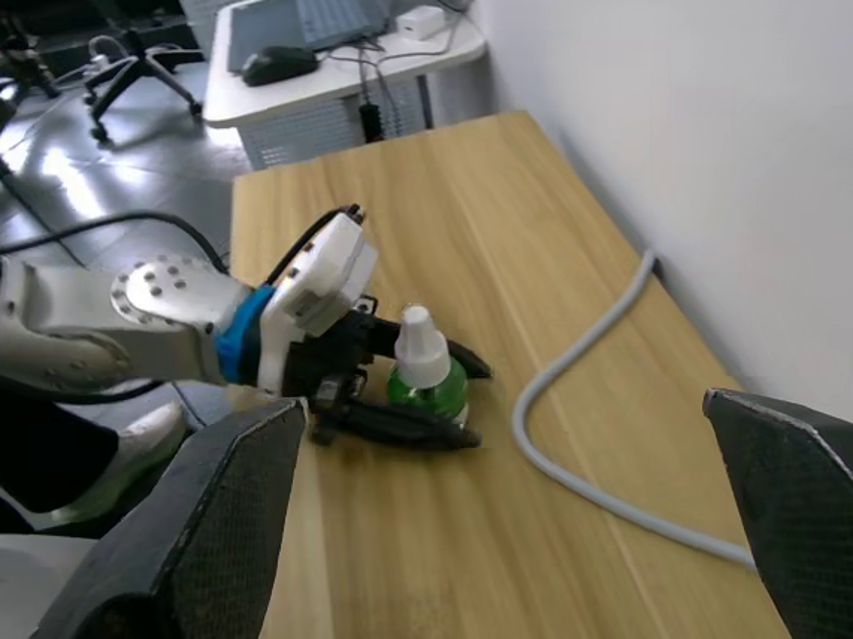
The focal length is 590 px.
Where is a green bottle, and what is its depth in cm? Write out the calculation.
Pixel: (426, 378)
Endpoints: (395, 356), (463, 370)
Span in pixels = √((463 − 395)² + (370 − 356)²) = 69 px
Actual span ≈ 4.0 cm
Distance from the camera = focal length × actual span / span in pixels = 590 × 4.0 / 69 = 34.2 cm
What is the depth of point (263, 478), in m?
0.082
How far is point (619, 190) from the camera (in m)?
0.511
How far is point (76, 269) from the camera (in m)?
0.306
